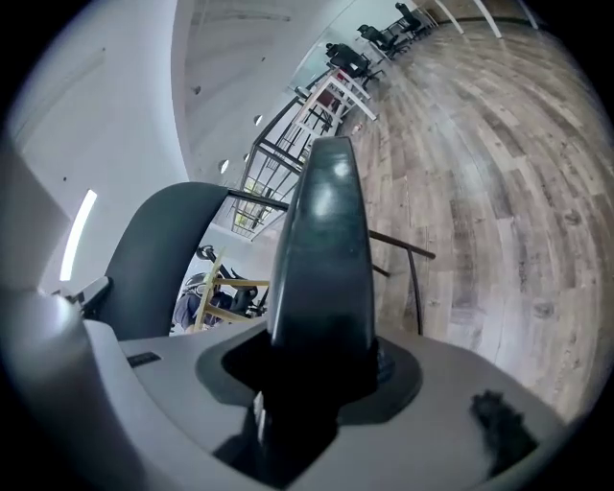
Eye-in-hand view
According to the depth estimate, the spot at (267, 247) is 3035 mm from the camera.
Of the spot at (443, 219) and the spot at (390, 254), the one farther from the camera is the spot at (390, 254).
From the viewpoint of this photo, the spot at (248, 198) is 277 mm away.
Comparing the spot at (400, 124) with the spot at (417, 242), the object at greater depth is the spot at (400, 124).
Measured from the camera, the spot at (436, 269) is 475 mm away.
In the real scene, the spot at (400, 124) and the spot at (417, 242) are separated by 1157 mm, point to point.
